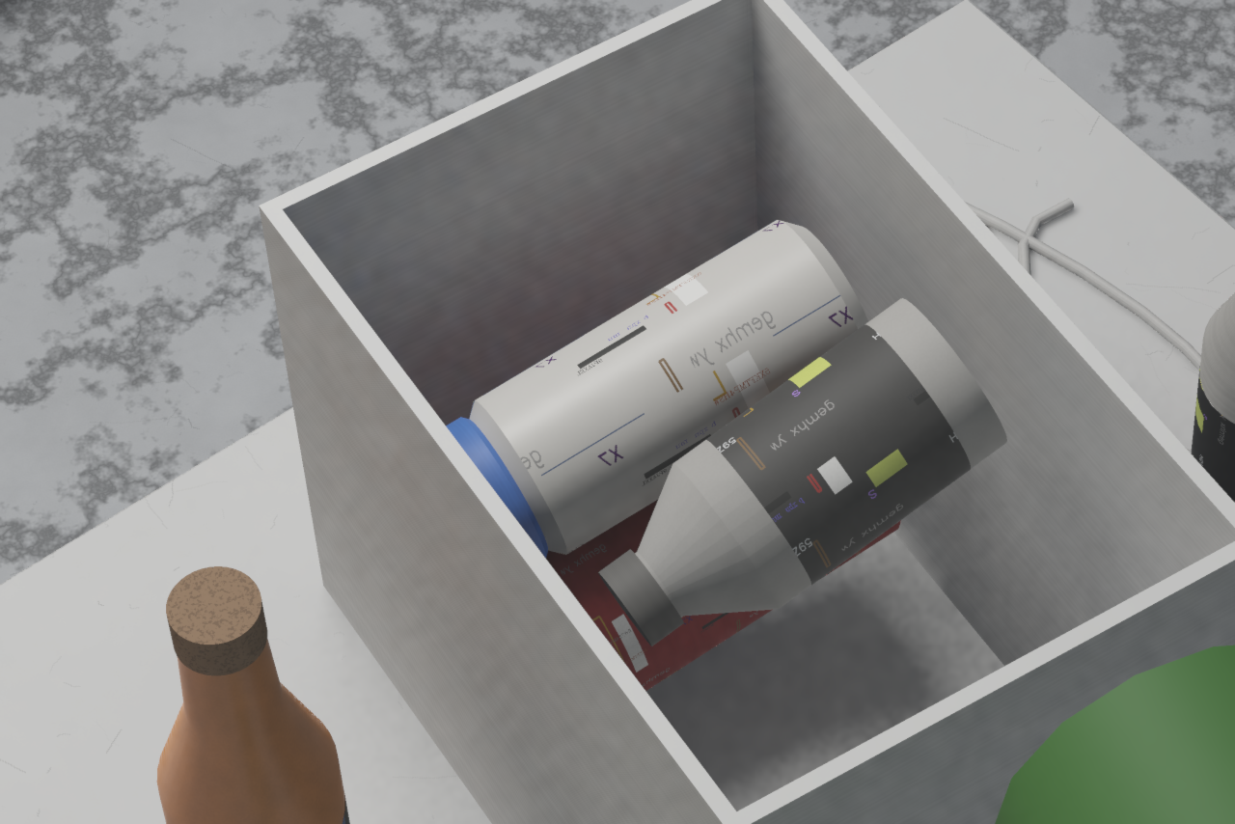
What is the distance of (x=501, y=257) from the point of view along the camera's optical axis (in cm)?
150.3

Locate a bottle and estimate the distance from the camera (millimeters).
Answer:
[808,476], 1348 millimeters

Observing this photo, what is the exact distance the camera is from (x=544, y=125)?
1465mm

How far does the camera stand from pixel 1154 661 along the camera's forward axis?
1.33 m

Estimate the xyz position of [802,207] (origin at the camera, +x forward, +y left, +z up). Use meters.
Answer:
(1.526, -0.067, 0.074)

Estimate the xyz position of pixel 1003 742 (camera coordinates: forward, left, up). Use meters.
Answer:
(1.311, -0.121, -0.104)

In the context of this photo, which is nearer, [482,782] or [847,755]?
[847,755]

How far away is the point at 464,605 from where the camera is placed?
141.6 centimetres

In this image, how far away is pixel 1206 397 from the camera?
150.5cm

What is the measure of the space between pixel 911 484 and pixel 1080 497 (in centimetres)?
8.5

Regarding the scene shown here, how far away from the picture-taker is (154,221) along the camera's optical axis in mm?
2615

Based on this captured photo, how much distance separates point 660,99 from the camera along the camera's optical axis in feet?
4.89

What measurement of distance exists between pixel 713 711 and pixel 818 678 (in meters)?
0.04

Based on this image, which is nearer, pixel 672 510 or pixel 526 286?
pixel 672 510

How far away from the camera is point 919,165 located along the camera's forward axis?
1.42 meters

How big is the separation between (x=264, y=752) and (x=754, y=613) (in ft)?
0.71

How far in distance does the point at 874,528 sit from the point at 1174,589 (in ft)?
0.36

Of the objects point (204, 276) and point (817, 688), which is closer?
point (817, 688)
